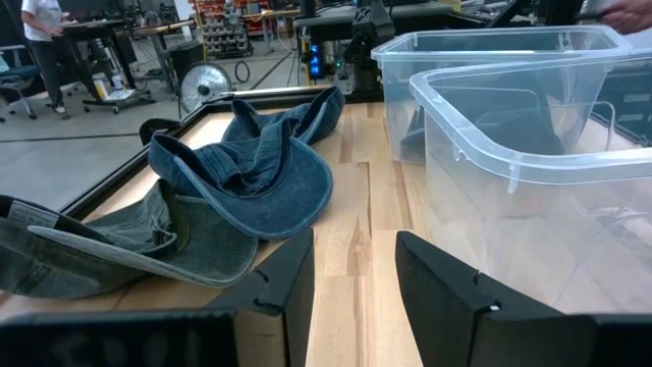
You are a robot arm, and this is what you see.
What's the camera depth reading for the grey-green hat cloth located at [179, 228]? Answer: Roughly 213 millimetres from the viewpoint.
The grey-green hat cloth located at [179, 228]: left or right of the hand? Answer: I'd say left.
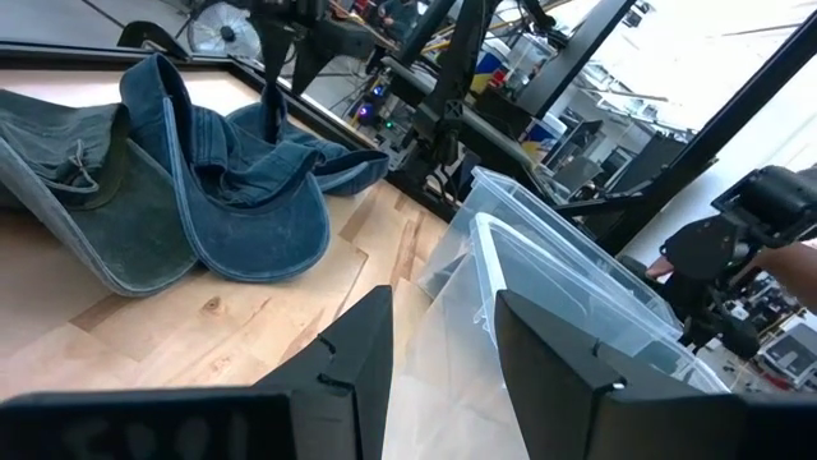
What's the camera depth reading for the hat located at [81, 174]? Answer: Roughly 177 millimetres from the viewpoint.
The hat located at [81, 174]: left or right of the hand? Answer: I'd say left.
